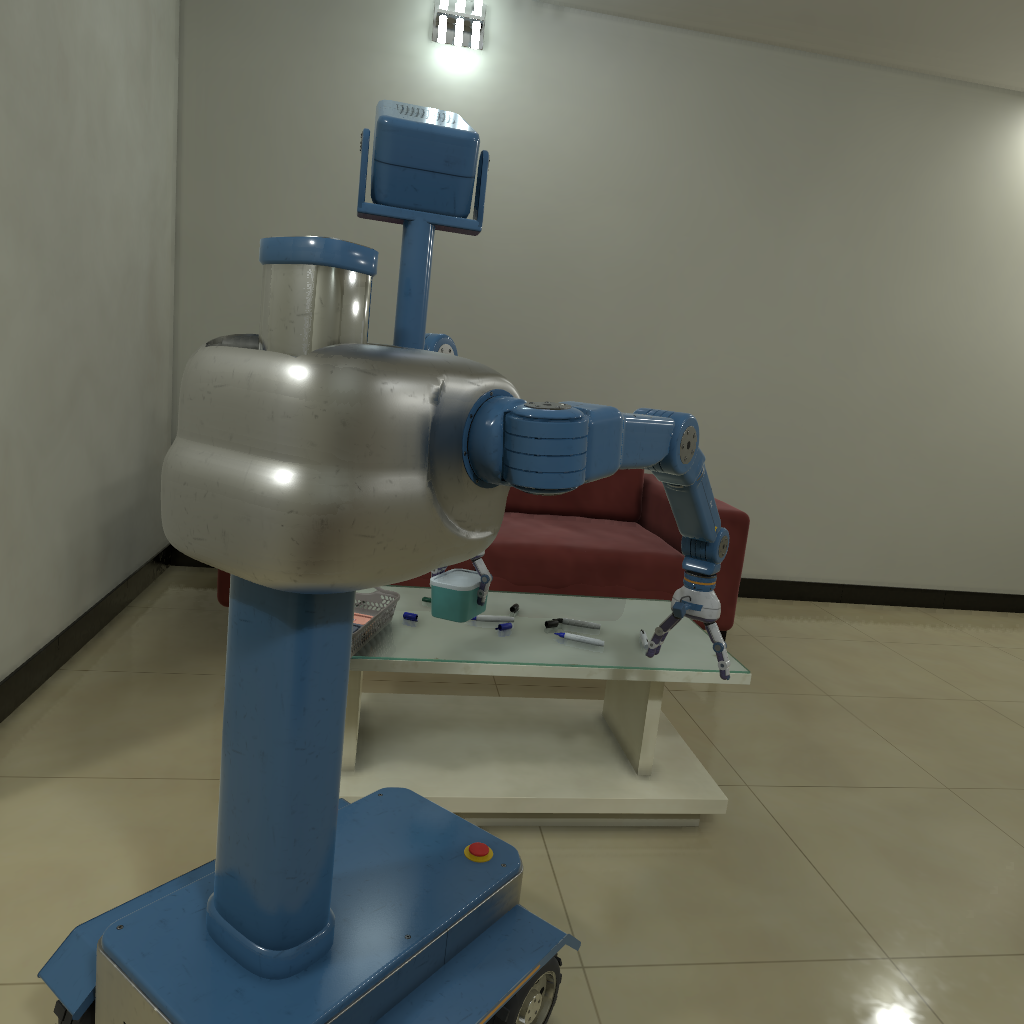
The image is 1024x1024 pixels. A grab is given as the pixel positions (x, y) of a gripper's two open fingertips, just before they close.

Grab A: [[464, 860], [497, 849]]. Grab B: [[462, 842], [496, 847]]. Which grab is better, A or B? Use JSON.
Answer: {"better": "A", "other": "slips"}

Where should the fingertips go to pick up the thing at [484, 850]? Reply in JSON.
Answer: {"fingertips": [[460, 849], [495, 853]]}

